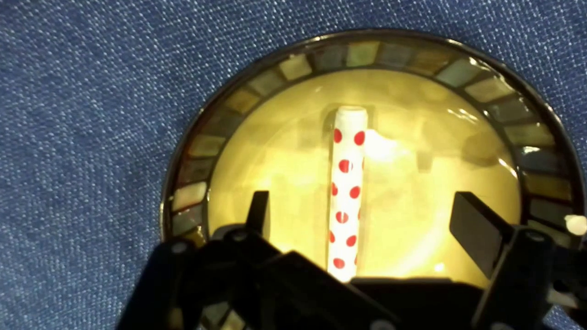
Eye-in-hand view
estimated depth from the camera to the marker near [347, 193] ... 19.0 cm
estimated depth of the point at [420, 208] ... 20.2 cm
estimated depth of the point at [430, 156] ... 18.7 cm
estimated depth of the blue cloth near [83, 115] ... 20.5 cm
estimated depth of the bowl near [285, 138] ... 18.6 cm
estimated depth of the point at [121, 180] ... 21.9 cm
